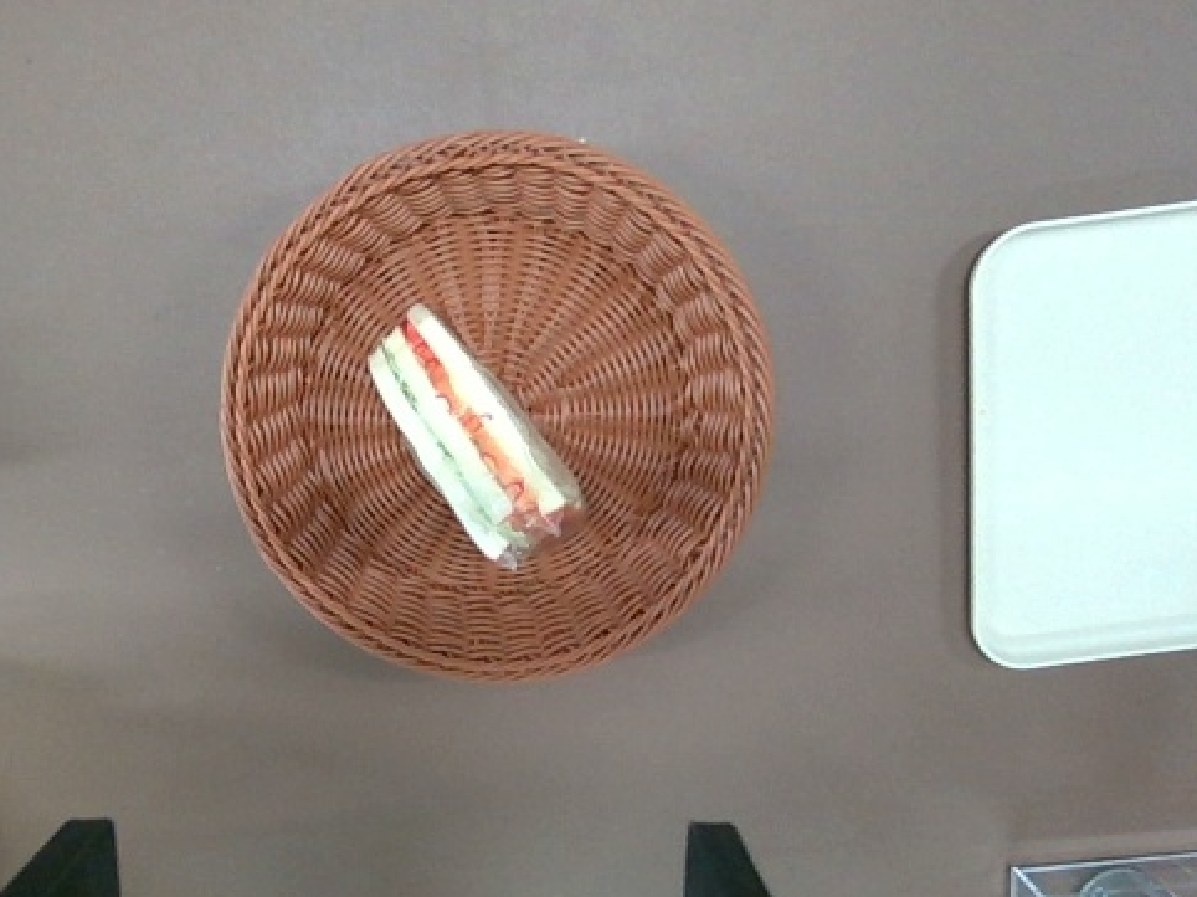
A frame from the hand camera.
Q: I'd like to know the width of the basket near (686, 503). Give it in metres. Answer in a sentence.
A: The real-world width of the basket near (686, 503) is close to 0.291 metres.
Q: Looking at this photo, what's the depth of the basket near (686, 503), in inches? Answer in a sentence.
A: The z-distance from the camera to the basket near (686, 503) is 21.5 inches.
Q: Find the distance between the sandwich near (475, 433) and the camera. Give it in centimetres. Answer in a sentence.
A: Seen from the camera, the sandwich near (475, 433) lies at a depth of 47.1 centimetres.
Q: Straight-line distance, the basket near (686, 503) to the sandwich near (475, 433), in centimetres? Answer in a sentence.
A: The basket near (686, 503) and the sandwich near (475, 433) are 14.4 centimetres apart.
